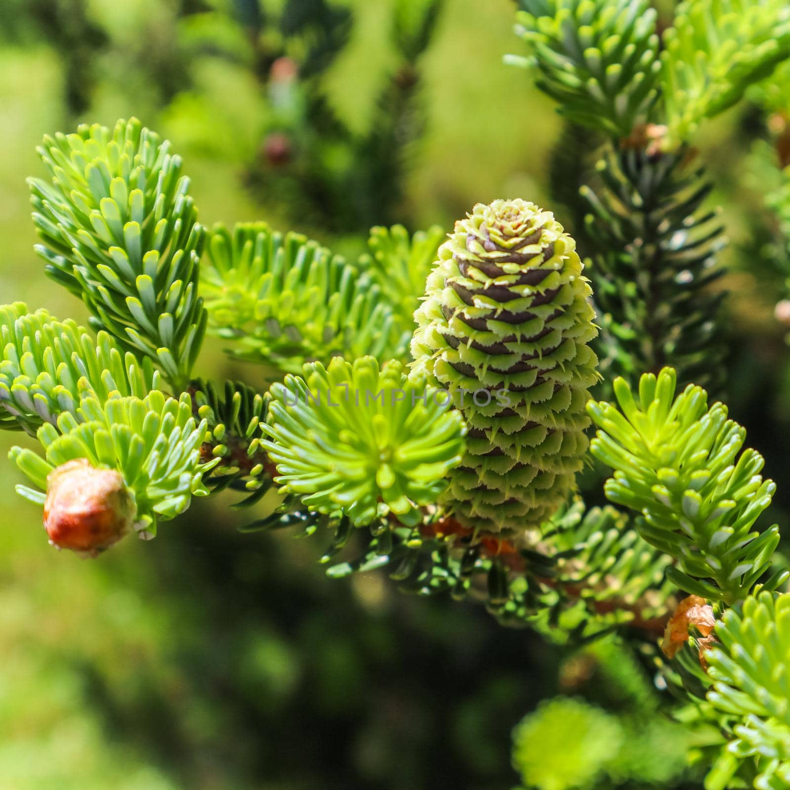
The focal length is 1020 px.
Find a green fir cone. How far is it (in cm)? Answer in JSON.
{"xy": [511, 360], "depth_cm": 18.4}
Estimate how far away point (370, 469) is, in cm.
17.1
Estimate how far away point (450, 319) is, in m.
0.19
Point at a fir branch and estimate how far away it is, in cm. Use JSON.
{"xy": [126, 239], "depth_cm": 20.0}
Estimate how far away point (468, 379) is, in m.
0.19
